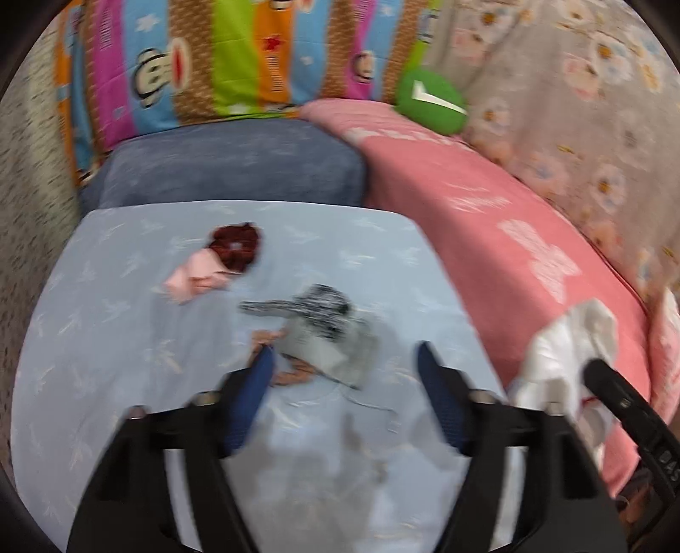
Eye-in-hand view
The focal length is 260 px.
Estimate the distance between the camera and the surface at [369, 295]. Approx. 336 mm
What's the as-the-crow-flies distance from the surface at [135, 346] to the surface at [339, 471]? Approx. 243 mm
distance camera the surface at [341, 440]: Approx. 208 mm
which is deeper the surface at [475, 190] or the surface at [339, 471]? The surface at [475, 190]
